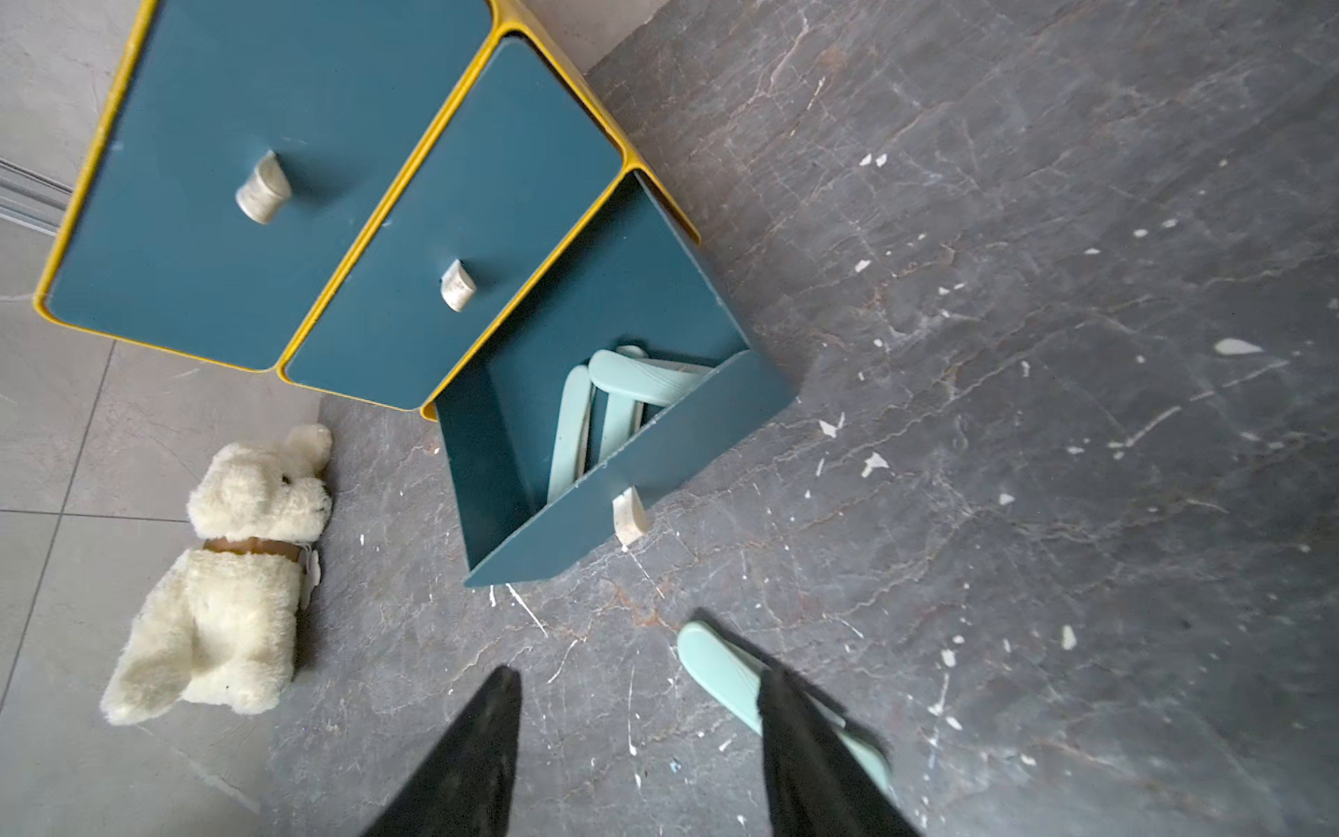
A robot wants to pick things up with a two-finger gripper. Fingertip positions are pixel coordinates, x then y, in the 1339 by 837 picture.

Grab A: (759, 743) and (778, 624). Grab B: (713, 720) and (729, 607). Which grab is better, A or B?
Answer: B

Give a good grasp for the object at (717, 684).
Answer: [[701, 704], [742, 616]]

